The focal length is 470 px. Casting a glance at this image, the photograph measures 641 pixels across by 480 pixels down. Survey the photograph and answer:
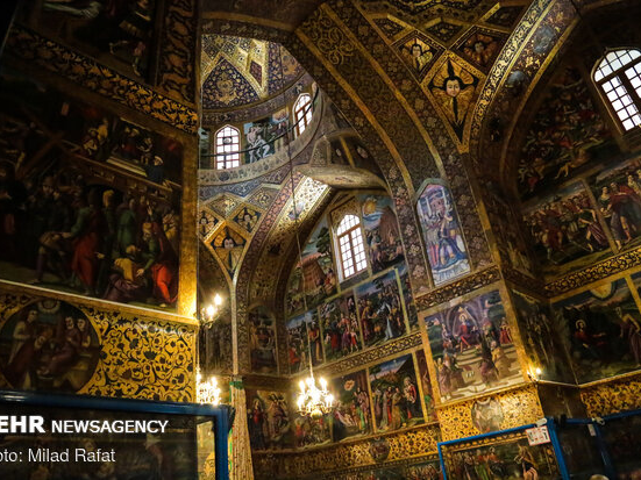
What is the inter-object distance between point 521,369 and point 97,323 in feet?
24.3

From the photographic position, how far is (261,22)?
9.72 m

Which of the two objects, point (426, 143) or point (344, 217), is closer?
point (426, 143)

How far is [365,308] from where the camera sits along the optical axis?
13882 millimetres

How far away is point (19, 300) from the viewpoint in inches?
138

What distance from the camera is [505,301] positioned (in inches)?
360

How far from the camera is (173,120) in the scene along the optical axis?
540 cm

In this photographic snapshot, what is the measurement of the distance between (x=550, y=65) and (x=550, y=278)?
16.0 ft

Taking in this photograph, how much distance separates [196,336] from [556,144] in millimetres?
10118

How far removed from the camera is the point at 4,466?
98.9 inches

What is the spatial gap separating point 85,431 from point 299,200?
13.0m

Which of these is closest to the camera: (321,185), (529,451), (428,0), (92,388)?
(92,388)

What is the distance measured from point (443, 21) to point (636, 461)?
940 centimetres

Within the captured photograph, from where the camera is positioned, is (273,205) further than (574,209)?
Yes

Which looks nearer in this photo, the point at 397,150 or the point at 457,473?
the point at 457,473

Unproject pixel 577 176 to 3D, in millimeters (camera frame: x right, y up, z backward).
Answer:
(5790, 1441, -10811)

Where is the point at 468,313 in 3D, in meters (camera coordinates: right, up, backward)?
(2.98, -1.48, -9.65)

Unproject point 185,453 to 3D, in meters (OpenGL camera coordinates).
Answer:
(-0.88, -1.40, -3.08)

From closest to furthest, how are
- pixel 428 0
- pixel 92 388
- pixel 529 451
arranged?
pixel 92 388, pixel 529 451, pixel 428 0

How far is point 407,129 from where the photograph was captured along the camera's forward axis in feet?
37.3

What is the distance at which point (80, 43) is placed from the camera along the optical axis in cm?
492

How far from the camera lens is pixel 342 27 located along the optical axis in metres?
10.3

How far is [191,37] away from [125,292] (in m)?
3.62
